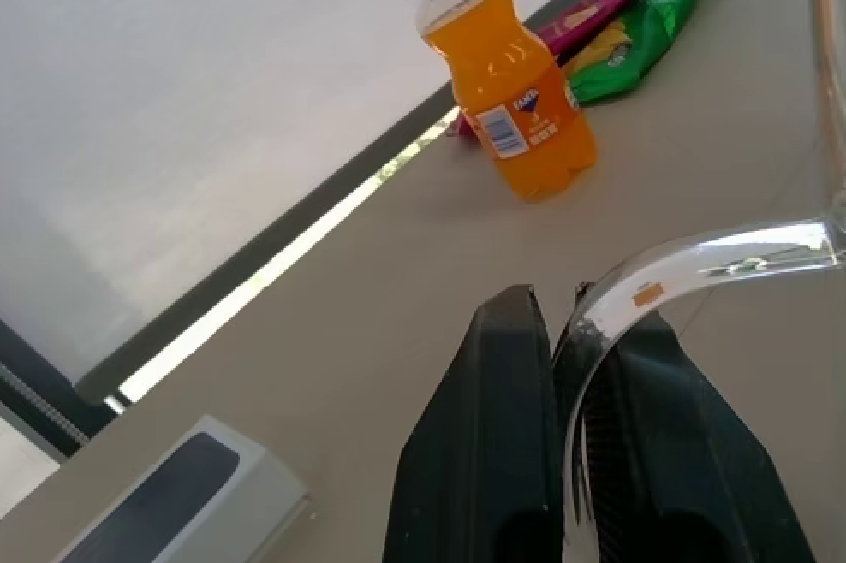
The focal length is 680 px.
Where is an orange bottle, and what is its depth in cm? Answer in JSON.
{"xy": [512, 94], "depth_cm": 37.0}
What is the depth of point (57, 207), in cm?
60.5
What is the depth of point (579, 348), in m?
0.079
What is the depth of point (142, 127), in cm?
63.4
